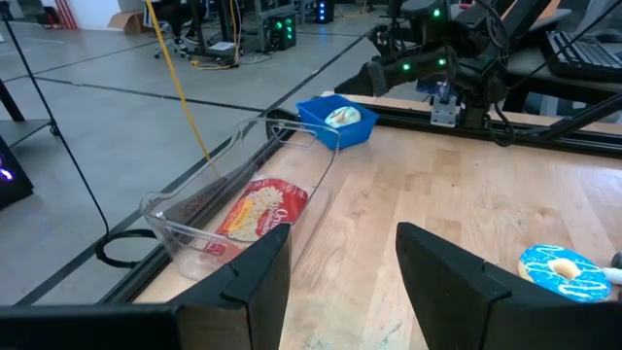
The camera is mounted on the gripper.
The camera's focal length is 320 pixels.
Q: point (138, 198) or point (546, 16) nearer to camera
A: Point (546, 16) is nearer.
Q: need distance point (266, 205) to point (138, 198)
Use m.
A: About 1.69 m apart.
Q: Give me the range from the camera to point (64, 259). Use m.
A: It's roughly 1.46 m from the lens.
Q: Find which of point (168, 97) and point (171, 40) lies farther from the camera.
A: It's point (171, 40).
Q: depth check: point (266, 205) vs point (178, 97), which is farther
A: Point (178, 97) is further.
